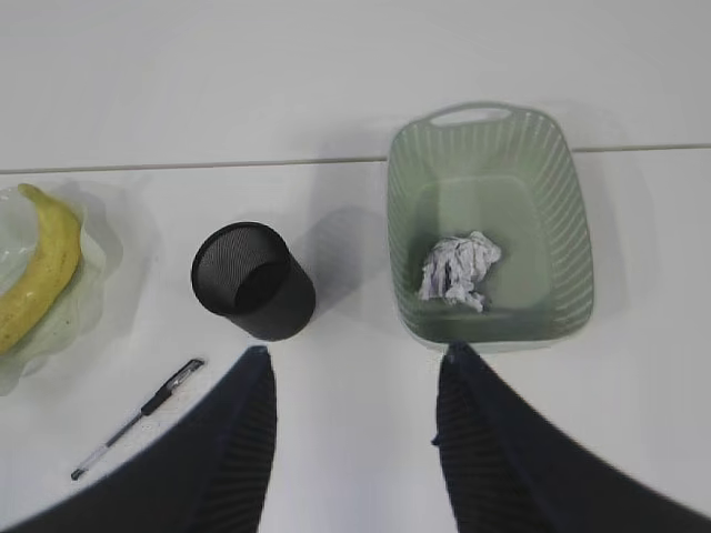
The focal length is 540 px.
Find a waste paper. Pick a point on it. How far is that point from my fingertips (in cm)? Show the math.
Where the fingertips would meet: at (352, 359), depth ≈ 12.1 cm
Waste paper: at (458, 269), depth ≈ 47.8 cm
Ahead = object depth - fingertip depth = 47.8 - 12.1 = 35.7 cm
Right of the fingertips ≈ 9.0 cm
Down from the fingertips ≈ -0.5 cm
Distance = √(ahead² + right² + down²) = √(35.7² + 9.0² + (-0.5)²) = 36.8 cm
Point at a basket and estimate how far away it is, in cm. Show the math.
Location: (578, 244)
Edge pixels: (388, 227), (585, 218)
Size in the image = √((585 - 388)² + (227 - 218)²) = 197 px
Real size ≈ 15.9 cm
Depth = focal length · real size / size in the image = 540 · 15.9 / 197 = 43.6 cm
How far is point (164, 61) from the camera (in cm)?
67.3
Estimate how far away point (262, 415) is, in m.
0.103
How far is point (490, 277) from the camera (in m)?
0.505
